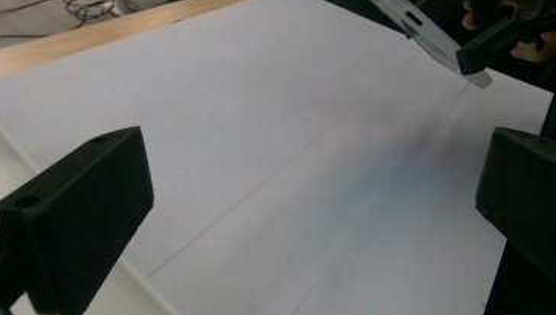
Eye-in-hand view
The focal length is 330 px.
Let me know the depth of the spot at (431, 262).
Answer: 26.2 centimeters
Range to the spot at (358, 291)?
Answer: 23.9 centimeters
How far away from the viewer does the spot at (414, 164) sit?
Answer: 34.4 centimeters
depth of the spot at (439, 181)
Answer: 32.9 centimeters
Determine whether the spot at (52, 295) is positioned farther from the camera than the spot at (286, 144). Return a boolean.
Answer: false
If I drew a straight line from the spot at (414, 164) to the spot at (439, 181), how long would it be?
Answer: 3.0 centimeters
camera to the spot at (452, 228) distance pls
Answer: 28.8 centimeters
How far is the spot at (452, 228) located from the spot at (52, 295)?
Answer: 30.5 centimeters
